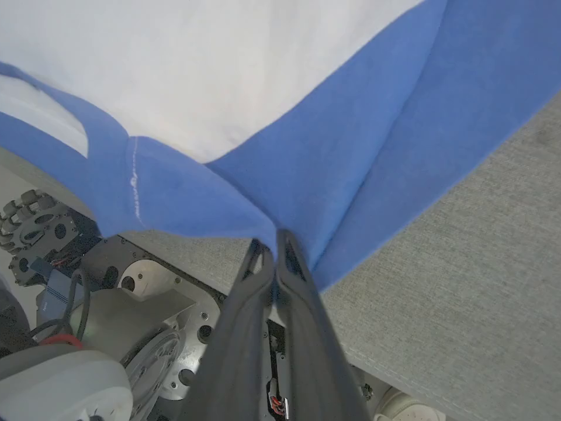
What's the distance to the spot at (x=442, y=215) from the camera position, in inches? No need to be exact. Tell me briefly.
The depth of the spot at (x=442, y=215) is 5 in.
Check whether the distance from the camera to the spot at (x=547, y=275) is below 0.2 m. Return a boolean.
True
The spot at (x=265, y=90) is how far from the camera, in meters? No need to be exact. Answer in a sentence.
In camera coordinates, the spot at (x=265, y=90) has a depth of 0.13 m.
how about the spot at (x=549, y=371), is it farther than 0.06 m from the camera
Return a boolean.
True
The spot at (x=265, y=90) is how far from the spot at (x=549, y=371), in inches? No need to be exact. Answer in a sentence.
The segment joining the spot at (x=549, y=371) and the spot at (x=265, y=90) has a length of 7 in.
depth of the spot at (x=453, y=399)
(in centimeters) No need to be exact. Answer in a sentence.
Along the camera's viewing axis, the spot at (x=453, y=399) is 13 cm out.
